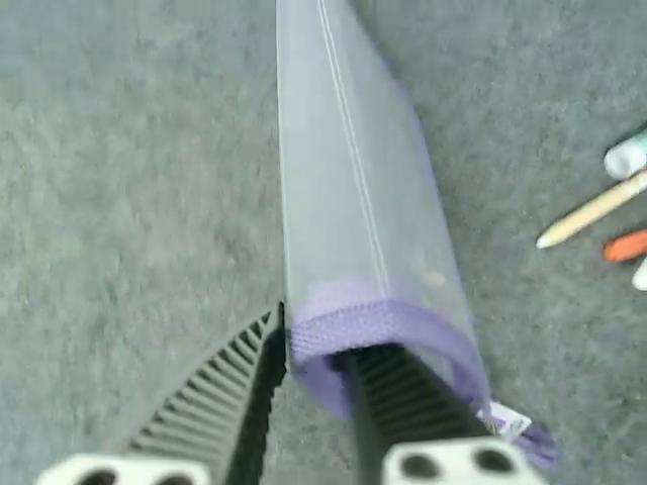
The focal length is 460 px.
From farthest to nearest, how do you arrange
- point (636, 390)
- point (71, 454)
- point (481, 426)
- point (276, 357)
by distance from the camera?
point (636, 390) → point (71, 454) → point (276, 357) → point (481, 426)

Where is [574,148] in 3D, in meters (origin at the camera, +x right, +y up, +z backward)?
(0.169, 0.064, -0.307)

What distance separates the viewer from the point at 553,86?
310 mm

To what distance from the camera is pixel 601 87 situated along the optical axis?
313mm

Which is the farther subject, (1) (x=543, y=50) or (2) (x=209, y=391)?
(1) (x=543, y=50)

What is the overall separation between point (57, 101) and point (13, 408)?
7.28 inches

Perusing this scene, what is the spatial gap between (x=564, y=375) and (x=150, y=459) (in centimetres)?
28.5

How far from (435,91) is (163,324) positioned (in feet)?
0.750

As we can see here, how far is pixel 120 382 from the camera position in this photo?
0.882 feet

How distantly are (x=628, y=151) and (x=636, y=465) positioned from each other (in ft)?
0.657

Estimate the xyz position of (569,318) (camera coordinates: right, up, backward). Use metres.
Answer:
(0.158, -0.048, -0.294)

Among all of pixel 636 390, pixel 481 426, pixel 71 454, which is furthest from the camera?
pixel 636 390

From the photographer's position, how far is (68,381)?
10.49 inches

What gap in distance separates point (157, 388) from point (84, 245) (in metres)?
0.096

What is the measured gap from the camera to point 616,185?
0.306 m

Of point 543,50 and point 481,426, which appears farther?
point 543,50

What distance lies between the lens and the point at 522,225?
0.979 feet

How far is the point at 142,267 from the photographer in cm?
27.7

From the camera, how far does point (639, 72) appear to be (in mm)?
317

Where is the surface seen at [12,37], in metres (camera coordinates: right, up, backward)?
(-0.195, 0.129, -0.285)

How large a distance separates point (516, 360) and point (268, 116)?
220 millimetres

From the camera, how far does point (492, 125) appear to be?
30.4 cm

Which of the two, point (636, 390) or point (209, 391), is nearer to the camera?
point (209, 391)
